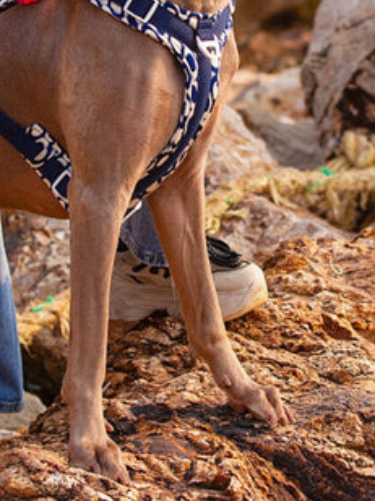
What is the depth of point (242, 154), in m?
5.52
